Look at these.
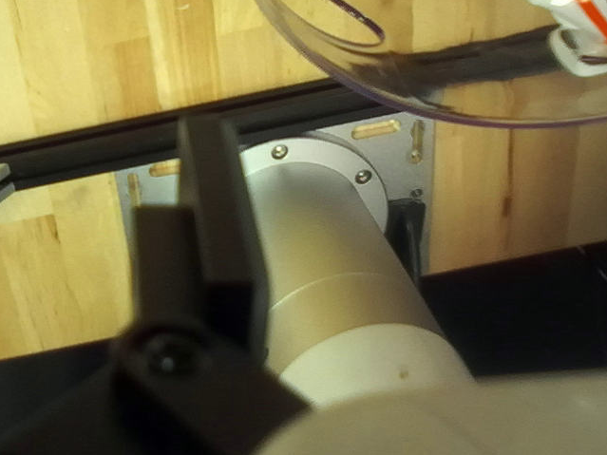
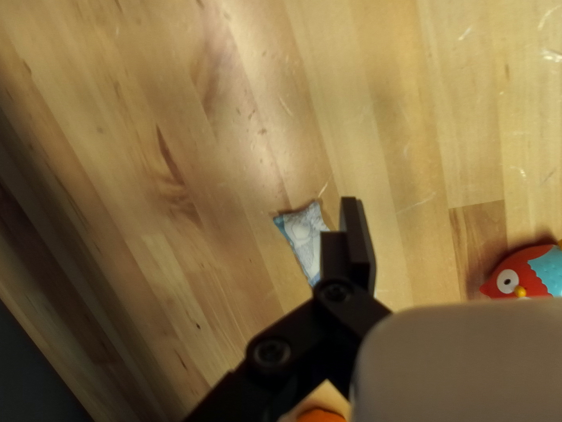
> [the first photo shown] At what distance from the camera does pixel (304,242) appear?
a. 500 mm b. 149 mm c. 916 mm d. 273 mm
a.
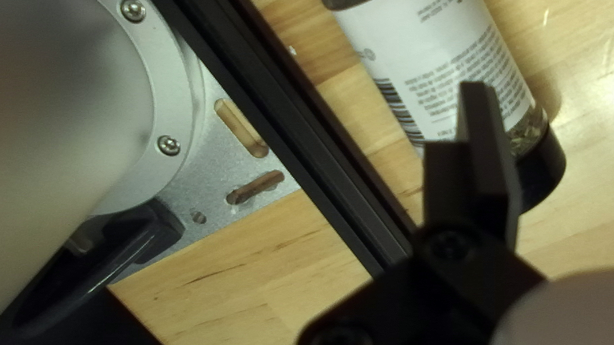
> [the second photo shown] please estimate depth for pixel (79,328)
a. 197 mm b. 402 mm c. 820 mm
b.
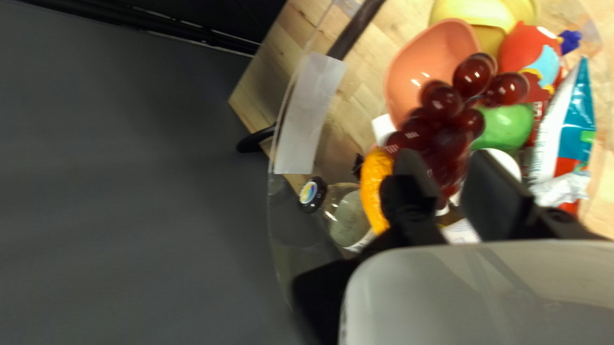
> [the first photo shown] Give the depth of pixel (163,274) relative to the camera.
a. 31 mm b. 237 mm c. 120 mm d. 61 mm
c.
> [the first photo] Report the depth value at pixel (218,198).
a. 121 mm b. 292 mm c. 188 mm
a.
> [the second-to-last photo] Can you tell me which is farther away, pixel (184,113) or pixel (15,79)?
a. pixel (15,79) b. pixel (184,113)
b.
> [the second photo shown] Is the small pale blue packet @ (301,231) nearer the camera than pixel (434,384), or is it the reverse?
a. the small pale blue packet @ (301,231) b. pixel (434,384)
b.
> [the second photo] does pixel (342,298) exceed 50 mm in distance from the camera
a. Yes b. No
a.
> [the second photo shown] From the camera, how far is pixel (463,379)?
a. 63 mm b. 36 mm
a.
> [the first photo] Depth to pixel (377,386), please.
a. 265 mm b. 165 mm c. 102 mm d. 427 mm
d.
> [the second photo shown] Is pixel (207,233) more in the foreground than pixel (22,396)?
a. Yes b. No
a.
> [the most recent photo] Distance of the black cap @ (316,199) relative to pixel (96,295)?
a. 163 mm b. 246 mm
b.
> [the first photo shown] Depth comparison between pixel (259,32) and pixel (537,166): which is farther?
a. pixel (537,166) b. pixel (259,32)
a.
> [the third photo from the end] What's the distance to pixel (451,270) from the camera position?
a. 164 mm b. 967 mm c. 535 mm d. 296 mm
d.
